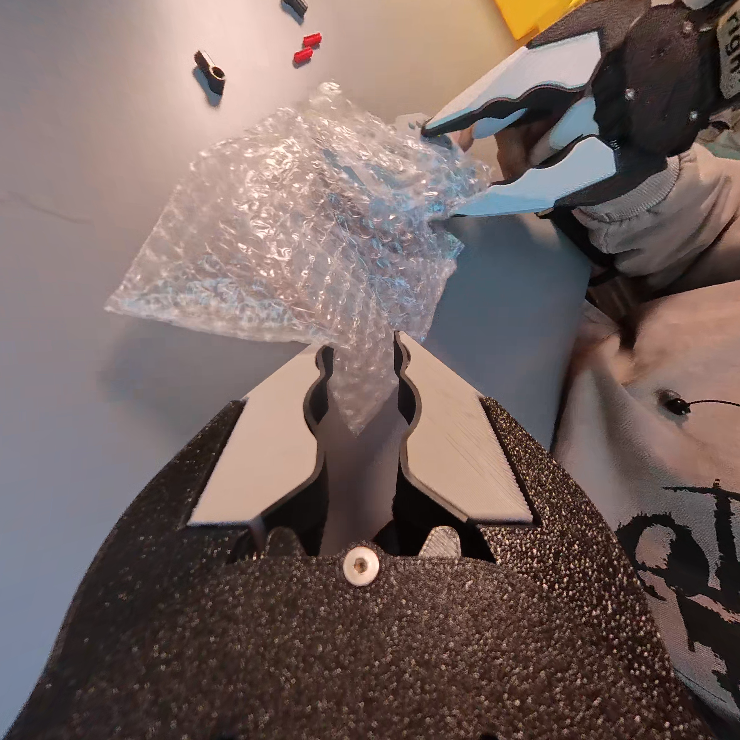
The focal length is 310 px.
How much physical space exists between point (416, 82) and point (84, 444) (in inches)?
13.04

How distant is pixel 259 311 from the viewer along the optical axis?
0.411 ft

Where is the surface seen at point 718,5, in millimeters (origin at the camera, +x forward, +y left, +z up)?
(163, -183, 191)

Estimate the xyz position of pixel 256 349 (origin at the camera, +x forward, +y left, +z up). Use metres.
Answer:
(0.147, 0.054, 0.010)

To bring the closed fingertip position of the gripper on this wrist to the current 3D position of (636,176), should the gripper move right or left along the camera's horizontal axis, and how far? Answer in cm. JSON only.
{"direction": "right", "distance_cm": 15.8}

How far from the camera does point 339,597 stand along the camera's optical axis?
0.048 metres

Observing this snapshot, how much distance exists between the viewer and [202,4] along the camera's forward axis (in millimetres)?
161

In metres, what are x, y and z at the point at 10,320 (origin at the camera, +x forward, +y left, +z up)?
(0.103, 0.120, 0.016)

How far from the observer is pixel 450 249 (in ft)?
0.674

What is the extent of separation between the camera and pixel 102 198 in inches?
4.86

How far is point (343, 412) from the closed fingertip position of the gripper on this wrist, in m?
0.038

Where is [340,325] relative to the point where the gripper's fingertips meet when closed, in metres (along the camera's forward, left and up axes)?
(-0.011, 0.014, 0.006)

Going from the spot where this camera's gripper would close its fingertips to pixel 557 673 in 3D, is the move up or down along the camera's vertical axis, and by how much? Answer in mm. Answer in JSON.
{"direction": "down", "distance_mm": 55}

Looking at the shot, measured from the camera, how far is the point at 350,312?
0.152 m

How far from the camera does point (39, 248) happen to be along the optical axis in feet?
0.363

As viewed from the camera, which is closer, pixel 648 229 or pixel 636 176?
pixel 636 176

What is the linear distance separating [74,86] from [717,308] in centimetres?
45.7

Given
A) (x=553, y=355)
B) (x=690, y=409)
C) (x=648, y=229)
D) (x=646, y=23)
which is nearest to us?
(x=646, y=23)

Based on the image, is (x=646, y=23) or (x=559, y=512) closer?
(x=559, y=512)

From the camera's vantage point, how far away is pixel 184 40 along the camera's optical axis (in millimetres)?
153

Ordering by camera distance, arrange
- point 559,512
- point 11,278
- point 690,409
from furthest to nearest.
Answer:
point 690,409 → point 11,278 → point 559,512

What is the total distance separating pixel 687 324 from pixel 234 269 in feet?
1.228

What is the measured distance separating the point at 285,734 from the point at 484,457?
2.34 inches

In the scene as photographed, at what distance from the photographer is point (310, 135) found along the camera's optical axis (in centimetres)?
15.9

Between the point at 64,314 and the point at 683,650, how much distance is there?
354mm

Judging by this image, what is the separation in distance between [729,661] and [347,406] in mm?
252

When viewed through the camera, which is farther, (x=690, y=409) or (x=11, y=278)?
(x=690, y=409)
